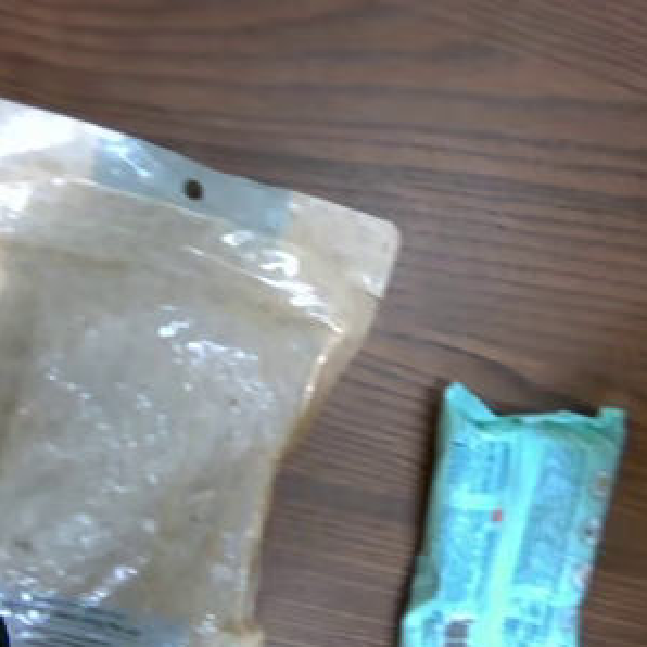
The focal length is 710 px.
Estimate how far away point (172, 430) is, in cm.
24.7
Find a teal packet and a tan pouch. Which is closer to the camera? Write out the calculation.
Teal packet: at (513, 537), depth ≈ 28.3 cm
Tan pouch: at (122, 478), depth ≈ 24.4 cm
Comparison: 24.4 < 28.3
Answer: tan pouch
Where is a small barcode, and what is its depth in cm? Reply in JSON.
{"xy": [452, 641], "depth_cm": 28.9}
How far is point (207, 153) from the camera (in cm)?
27.3
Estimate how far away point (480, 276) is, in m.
0.30
